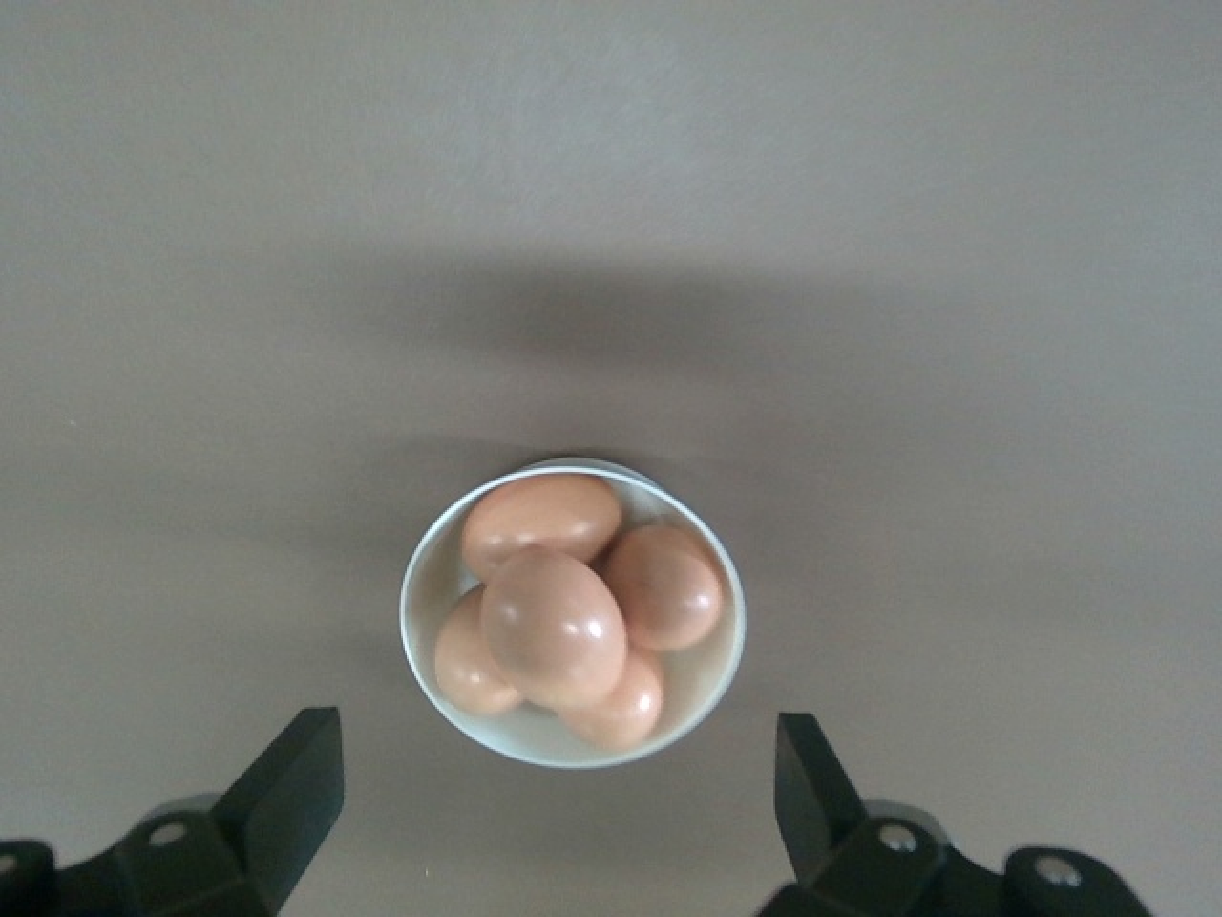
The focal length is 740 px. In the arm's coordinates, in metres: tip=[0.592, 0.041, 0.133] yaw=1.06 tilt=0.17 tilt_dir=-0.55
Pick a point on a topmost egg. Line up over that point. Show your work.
Topmost egg: at (569, 514)
Spot straight below the gripper: (580, 588)
Error right in the image ~ -0.004 m
Error up in the image ~ 0.015 m
Image right, in the arm's axes = (cos(yaw), sin(yaw)) = (cos(1.06), sin(1.06)) = (0.489, 0.872)
Image up, in the arm's axes = (-sin(yaw), cos(yaw)) = (-0.872, 0.489)
Move = error right * image right + error up * image up = -0.004 * (0.489, 0.872) + 0.015 * (-0.872, 0.489) = (-0.015, 0.004) m
New position = tip + move = (0.592, 0.041) + (-0.015, 0.004) = (0.577, 0.045) m
Distance to move = sqrt((-0.015)**2 + 0.004**2) = 0.016 m
Lined up before the move (within 0.02 m)? 0.016 < 0.02, so yes
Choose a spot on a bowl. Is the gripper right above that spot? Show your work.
Bowl: at (527, 734)
Spot straight below the gripper: (580, 588)
Error right in the image ~ -0.023 m
Error up in the image ~ -0.073 m
Image right, in the arm's axes = (cos(yaw), sin(yaw)) = (cos(1.06), sin(1.06)) = (0.489, 0.872)
Image up, in the arm's axes = (-sin(yaw), cos(yaw)) = (-0.872, 0.489)
Move = error right * image right + error up * image up = -0.023 * (0.489, 0.872) + (-0.073) * (-0.872, 0.489) = (0.052, -0.056) m
New position = tip + move = (0.592, 0.041) + (0.052, -0.056) = (0.644, -0.015) m
Distance to move = sqrt(0.052**2 + (-0.056)**2) = 0.076 m
Lined up (within 0.02 m)? 0.076 >= 0.02, so no
